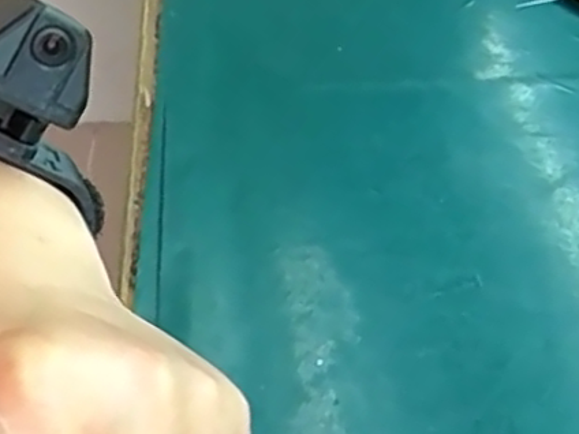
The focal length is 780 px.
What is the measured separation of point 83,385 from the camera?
0.464 ft

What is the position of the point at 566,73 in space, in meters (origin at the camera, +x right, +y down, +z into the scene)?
(0.150, -0.078, 0.413)

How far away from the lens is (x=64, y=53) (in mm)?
215

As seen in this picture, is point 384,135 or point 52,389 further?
point 384,135

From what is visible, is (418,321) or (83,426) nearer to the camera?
(83,426)

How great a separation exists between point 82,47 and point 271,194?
0.156 meters

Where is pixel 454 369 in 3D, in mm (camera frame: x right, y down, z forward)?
(64, 60, 300)

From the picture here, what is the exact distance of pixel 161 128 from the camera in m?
0.386

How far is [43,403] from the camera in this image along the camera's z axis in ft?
0.446

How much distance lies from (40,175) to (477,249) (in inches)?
7.35

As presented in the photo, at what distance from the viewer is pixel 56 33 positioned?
0.211 meters

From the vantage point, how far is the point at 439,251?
1.102 feet

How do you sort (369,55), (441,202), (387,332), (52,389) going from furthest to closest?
(369,55)
(441,202)
(387,332)
(52,389)

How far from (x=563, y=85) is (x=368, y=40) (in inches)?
4.31

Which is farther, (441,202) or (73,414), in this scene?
(441,202)

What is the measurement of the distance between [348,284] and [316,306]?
0.018 m

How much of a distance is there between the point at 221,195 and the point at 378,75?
117 millimetres

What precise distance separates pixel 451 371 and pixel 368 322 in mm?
39

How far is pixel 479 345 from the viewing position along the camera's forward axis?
0.305 m

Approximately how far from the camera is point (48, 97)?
0.710 feet

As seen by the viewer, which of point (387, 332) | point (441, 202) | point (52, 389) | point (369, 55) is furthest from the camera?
point (369, 55)

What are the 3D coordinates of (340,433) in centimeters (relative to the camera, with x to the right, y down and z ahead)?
(1.9, 8.0, 28.7)

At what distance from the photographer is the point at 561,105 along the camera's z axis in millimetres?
399
